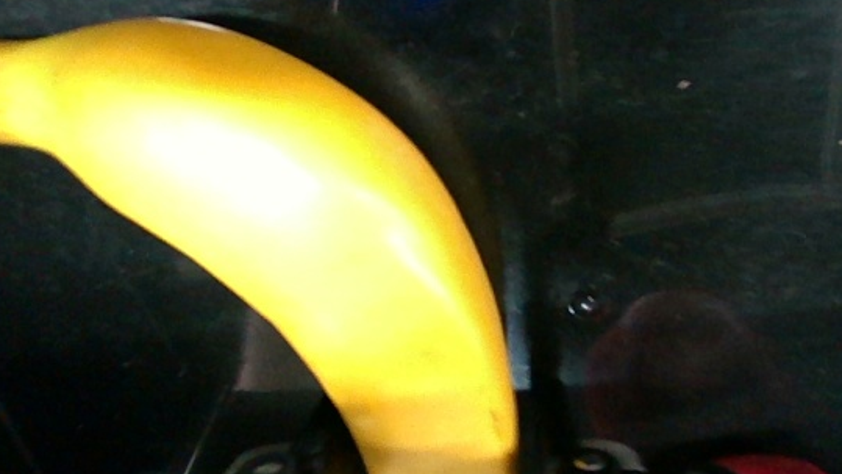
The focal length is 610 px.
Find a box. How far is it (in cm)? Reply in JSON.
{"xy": [731, 114], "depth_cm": 12.7}
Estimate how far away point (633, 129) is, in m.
0.13
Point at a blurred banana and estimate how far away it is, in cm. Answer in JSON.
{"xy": [294, 226], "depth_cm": 9.9}
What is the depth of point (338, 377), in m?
0.11
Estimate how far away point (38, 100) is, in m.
0.10
